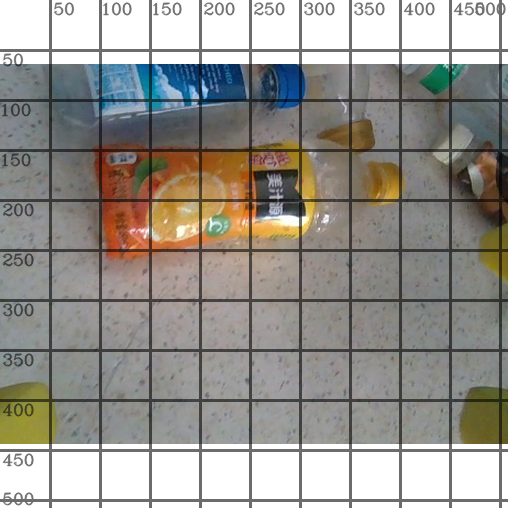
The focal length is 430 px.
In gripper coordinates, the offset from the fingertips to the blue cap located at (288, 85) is 0.8 inches to the right, 1.6 inches up and 9.5 inches forward.
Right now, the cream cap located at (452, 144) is 12.9 inches from the gripper tips.
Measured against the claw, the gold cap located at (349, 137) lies right.
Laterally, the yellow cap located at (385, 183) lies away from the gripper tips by 3.4 inches to the right.
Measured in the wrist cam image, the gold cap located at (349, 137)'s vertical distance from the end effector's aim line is 0.3 inches up.
